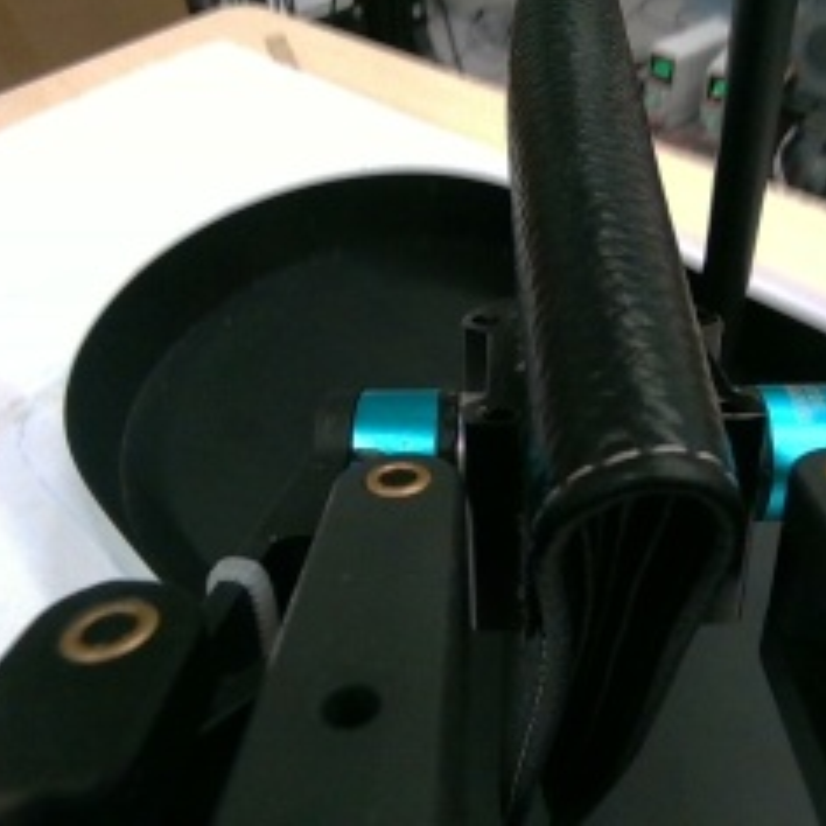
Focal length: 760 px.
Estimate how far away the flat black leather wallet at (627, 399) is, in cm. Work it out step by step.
Real size ≈ 2.1 cm
Endpoints: (528, 400), (717, 399)
Apparent size = √((717 - 528)² + (400 - 399)²) = 189 px
Distance from the camera = focal length · real size / apparent size = 760 · 2.1 / 189 = 8.4 cm
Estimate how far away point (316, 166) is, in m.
0.320
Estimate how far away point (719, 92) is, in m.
1.456
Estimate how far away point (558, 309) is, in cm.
9.0
